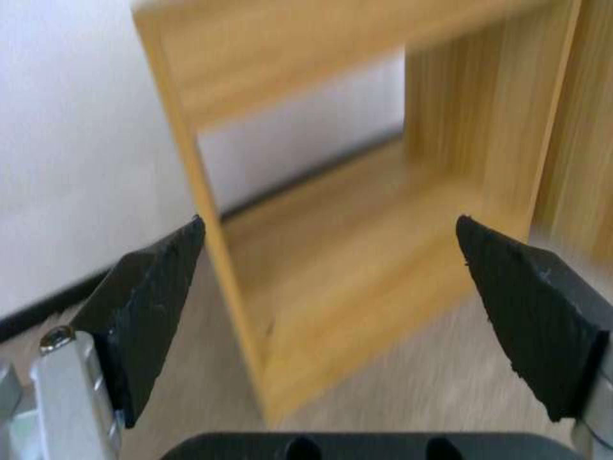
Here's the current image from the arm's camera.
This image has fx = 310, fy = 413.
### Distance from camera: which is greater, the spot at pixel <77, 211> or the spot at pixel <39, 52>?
It would be the spot at pixel <77, 211>.

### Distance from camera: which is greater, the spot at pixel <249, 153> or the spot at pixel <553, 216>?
It would be the spot at pixel <249, 153>.

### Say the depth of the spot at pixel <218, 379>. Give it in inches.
Close to 22.7 inches.

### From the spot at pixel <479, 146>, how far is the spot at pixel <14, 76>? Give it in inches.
~36.2 inches

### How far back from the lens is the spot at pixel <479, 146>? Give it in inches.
Somewhere near 24.8 inches.

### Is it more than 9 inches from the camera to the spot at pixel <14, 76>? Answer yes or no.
Yes.

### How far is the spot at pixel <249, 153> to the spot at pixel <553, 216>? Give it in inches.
Looks like 27.5 inches.

